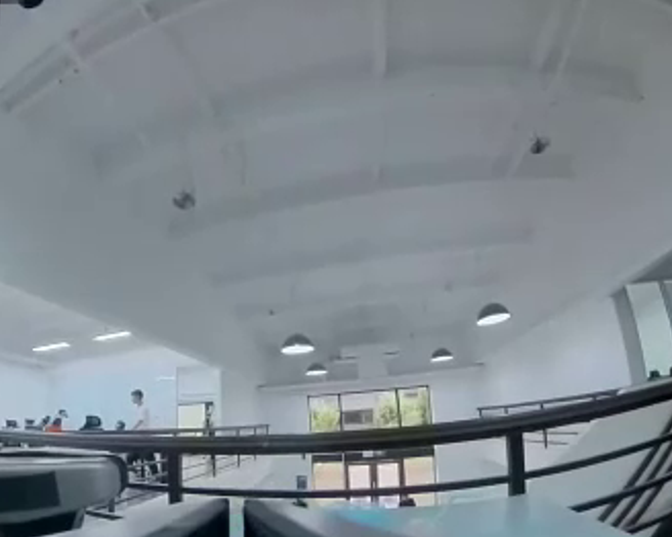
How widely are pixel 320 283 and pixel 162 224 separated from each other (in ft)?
10.511

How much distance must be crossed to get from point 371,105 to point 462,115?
3.830ft

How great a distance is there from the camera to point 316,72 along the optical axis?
104.47 inches

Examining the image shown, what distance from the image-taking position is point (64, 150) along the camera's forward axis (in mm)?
2255

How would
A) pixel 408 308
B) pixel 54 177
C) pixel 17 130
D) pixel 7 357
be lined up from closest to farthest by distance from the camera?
pixel 17 130 → pixel 54 177 → pixel 7 357 → pixel 408 308

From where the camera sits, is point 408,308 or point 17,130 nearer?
point 17,130

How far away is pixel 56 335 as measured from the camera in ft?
13.410

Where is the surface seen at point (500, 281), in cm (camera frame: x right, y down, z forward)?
(345.9, 16.5, 660.2)

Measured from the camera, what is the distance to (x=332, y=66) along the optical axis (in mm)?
2636

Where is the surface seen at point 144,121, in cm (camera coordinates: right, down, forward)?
(-164.9, -147.3, 247.9)

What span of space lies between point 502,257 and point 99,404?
8.141m

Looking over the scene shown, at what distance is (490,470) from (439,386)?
8.392ft

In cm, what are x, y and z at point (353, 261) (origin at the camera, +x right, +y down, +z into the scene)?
(29.6, -12.3, 544.8)

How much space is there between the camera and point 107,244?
2777mm

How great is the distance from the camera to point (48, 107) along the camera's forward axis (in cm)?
186.6

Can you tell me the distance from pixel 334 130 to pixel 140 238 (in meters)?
2.608

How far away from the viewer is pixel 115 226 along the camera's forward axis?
2.943m

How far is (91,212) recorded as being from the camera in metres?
2.575

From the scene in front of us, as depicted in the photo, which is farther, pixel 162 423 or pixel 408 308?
pixel 408 308

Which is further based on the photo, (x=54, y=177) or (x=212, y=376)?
(x=212, y=376)

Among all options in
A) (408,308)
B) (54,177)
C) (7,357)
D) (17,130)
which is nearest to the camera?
(17,130)

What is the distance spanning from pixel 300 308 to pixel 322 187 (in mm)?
3157

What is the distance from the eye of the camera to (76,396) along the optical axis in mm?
4004
